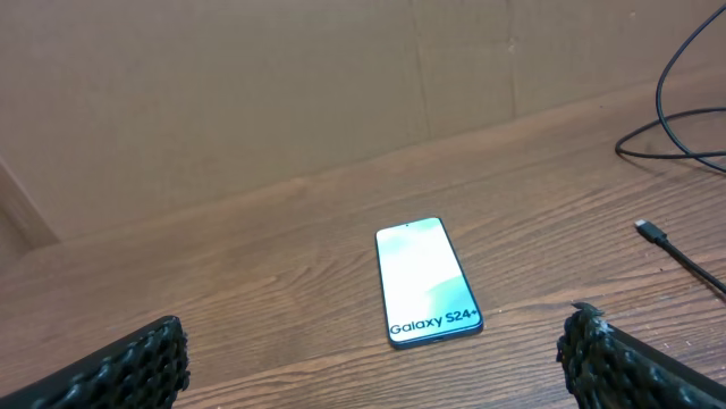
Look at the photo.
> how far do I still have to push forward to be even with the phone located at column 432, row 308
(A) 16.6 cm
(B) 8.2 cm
A
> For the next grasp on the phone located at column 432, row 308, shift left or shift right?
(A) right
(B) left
A
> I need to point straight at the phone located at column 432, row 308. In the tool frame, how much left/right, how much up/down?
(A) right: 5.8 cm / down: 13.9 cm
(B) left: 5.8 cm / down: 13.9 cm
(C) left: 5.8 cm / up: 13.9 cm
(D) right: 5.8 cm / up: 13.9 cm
A
